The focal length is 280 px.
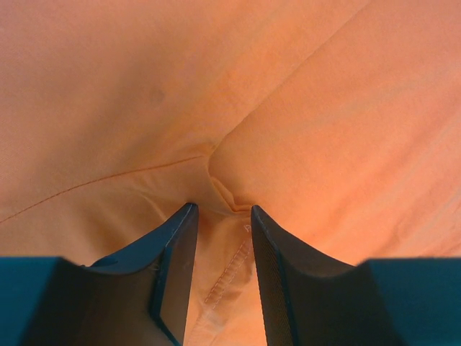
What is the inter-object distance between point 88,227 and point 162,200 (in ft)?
0.140

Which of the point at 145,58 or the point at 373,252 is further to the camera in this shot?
the point at 373,252

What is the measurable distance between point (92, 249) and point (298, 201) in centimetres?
12.2

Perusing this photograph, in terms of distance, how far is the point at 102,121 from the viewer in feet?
0.417

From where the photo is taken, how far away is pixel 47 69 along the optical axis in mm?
115

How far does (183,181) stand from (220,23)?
7.5 cm

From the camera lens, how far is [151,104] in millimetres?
129

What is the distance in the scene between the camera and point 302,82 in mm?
140

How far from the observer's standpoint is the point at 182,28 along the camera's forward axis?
4.68 inches

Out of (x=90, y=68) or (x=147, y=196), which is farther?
(x=147, y=196)

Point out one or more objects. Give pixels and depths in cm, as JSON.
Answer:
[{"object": "orange cloth", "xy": [288, 108], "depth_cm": 14.4}]

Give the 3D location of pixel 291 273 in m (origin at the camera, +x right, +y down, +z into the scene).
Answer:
(0.015, 0.022, 0.063)

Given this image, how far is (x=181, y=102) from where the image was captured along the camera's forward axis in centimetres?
13.0

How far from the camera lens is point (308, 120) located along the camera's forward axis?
5.89 inches

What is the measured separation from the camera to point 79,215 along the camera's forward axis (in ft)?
0.478

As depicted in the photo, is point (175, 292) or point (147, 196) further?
point (147, 196)

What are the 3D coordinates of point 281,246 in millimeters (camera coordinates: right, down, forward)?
(18, 22, 88)

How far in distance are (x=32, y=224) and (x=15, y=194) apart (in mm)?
18
